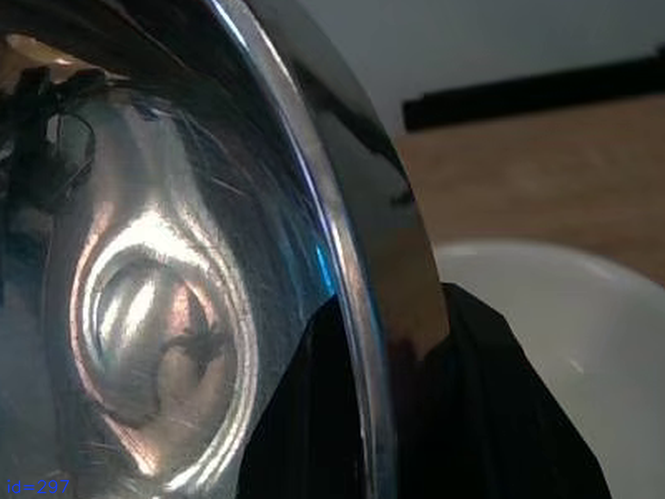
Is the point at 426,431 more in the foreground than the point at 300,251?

Yes.

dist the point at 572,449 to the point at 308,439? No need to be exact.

Straight line: 3cm.

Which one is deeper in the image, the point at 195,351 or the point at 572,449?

the point at 195,351

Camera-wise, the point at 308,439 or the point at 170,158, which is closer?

The point at 308,439, I think.

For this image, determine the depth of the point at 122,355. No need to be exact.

It's 13cm away.

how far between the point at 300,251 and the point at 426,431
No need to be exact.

Roughly 5cm.

